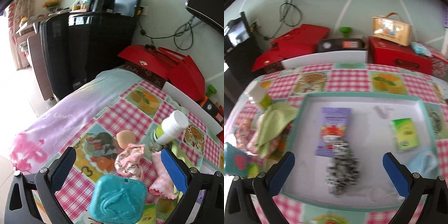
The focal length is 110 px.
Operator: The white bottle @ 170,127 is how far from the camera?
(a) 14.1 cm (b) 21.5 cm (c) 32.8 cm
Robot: b
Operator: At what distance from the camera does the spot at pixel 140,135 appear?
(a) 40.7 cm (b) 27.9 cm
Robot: b
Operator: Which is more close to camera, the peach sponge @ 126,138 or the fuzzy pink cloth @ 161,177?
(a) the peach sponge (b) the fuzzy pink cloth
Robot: b
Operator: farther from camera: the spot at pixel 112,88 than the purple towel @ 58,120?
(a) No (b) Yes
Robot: b
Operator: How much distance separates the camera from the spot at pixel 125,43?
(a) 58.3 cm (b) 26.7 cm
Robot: a
